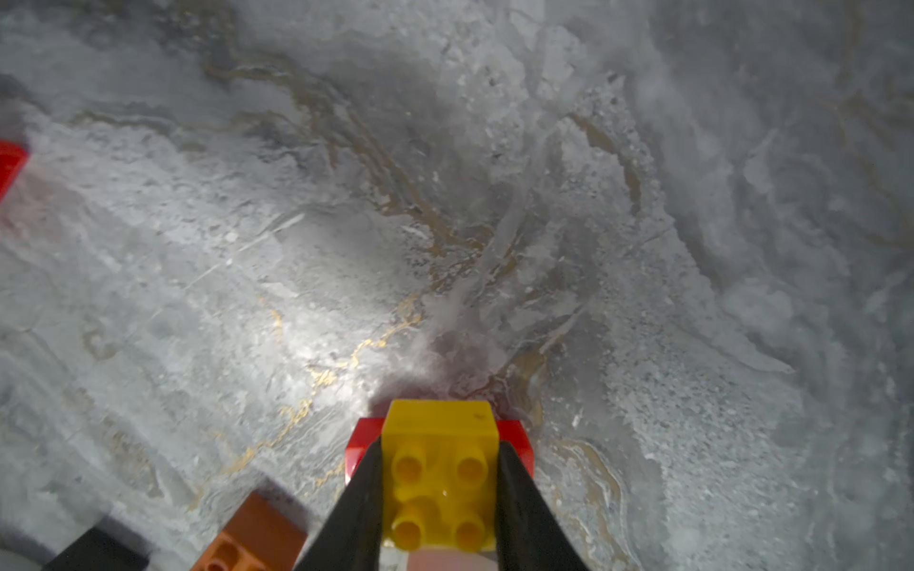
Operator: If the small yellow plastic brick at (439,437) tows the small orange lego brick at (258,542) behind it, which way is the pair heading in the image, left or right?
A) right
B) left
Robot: A
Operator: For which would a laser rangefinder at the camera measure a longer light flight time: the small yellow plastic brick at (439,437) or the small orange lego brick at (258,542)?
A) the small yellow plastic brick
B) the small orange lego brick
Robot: B
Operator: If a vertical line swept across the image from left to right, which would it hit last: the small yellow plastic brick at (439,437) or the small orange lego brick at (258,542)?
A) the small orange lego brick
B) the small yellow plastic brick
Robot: B
